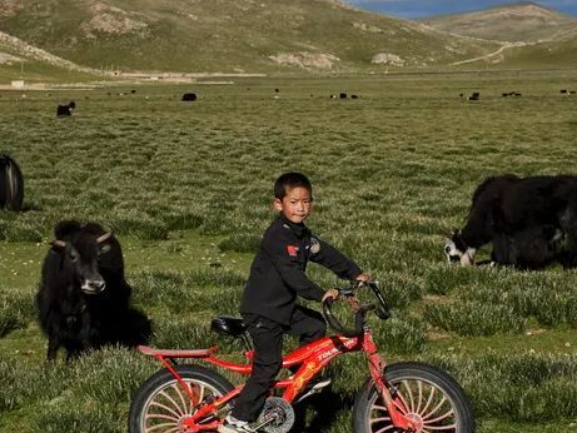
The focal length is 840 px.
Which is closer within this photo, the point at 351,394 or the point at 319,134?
the point at 351,394

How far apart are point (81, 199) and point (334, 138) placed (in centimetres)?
2453

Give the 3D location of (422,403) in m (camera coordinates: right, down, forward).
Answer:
(1.10, 1.53, 6.98)

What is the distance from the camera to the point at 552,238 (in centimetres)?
1451

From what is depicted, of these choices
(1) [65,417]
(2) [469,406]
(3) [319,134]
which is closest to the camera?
(2) [469,406]

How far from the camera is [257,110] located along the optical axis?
75506mm

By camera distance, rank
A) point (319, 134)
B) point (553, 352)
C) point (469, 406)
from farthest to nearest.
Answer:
point (319, 134) → point (553, 352) → point (469, 406)

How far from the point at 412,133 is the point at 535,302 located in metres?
39.5

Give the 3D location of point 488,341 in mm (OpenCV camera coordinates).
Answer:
(2602, 1609, 10966)

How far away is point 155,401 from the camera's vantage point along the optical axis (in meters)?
7.24

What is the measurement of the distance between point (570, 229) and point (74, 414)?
9.47 metres

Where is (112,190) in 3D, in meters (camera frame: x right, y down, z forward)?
(-5.45, -0.81, 26.08)

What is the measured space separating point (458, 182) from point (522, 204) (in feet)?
45.4

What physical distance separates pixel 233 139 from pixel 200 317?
33773mm

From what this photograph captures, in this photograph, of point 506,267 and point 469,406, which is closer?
point 469,406

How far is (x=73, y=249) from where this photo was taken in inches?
410

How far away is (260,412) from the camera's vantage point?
6.94 metres

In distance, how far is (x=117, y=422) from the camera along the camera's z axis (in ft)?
25.9

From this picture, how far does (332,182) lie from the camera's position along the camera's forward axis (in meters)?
28.9

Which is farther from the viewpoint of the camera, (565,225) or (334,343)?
(565,225)

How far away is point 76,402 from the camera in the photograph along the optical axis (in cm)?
857

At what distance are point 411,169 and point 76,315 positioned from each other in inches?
897

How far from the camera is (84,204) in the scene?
75.3 feet
